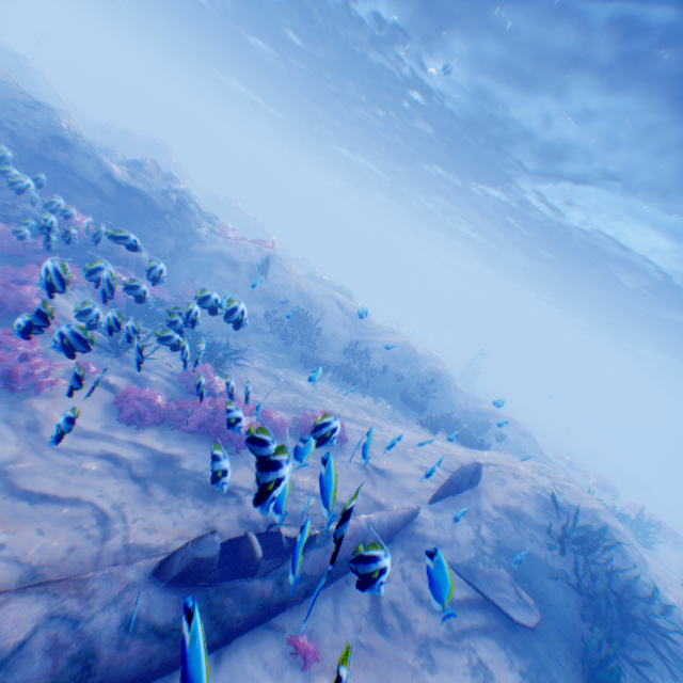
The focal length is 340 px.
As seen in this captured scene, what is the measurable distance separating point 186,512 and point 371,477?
166 inches

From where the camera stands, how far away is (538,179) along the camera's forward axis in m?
16.0

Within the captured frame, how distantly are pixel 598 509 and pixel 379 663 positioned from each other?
7687 millimetres

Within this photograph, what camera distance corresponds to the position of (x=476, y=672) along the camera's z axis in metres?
5.42

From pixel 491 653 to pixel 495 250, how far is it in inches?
1339

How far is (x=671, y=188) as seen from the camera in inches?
446

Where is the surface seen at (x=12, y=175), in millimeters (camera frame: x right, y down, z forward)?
(-7392, -3726, 7668)

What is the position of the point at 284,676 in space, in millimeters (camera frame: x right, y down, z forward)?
(-788, 4615, 4711)

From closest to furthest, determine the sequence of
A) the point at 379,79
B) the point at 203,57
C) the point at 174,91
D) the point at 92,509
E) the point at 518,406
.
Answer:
the point at 92,509 < the point at 379,79 < the point at 203,57 < the point at 518,406 < the point at 174,91

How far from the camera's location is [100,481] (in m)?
6.09

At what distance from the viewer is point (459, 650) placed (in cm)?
562

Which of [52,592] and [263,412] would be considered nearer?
[52,592]

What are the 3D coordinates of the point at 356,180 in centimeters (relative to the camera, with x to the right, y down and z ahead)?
(194, -2011, 4275)

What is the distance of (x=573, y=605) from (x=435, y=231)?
136 ft

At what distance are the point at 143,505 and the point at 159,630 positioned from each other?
2374mm

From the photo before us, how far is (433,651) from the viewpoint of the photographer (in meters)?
5.52

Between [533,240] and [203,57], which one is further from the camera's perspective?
[203,57]

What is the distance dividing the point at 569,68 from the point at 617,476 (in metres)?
43.5

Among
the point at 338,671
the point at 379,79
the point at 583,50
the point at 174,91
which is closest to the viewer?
the point at 338,671

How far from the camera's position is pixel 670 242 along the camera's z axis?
14.4 meters

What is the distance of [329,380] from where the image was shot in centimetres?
1432

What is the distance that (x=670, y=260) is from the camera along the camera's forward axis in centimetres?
1577

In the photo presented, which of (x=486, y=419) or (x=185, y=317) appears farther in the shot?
(x=486, y=419)
